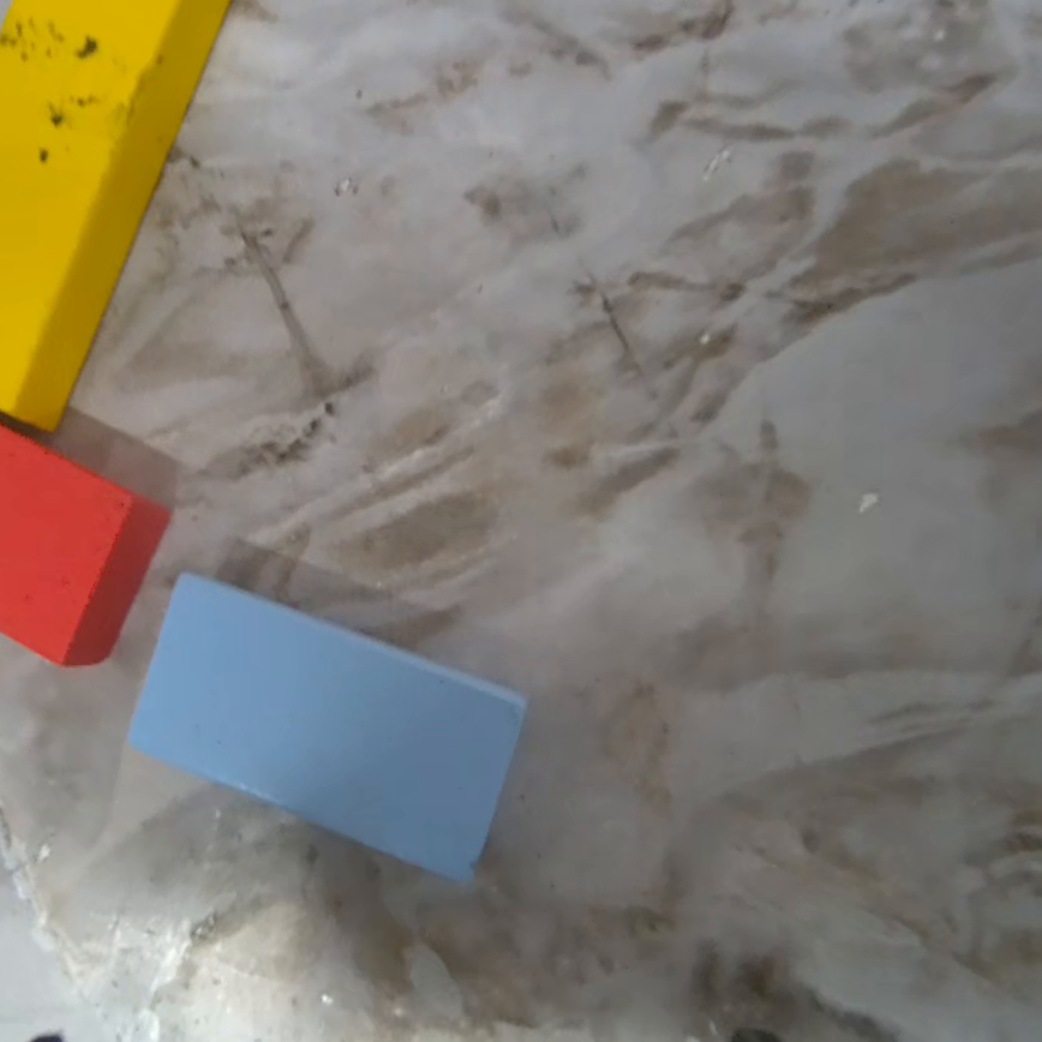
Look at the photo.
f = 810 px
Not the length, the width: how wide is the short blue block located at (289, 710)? about 2.8cm
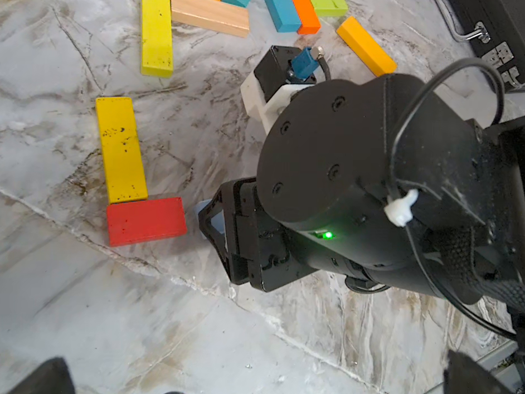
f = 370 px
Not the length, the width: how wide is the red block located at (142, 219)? about 3.1cm
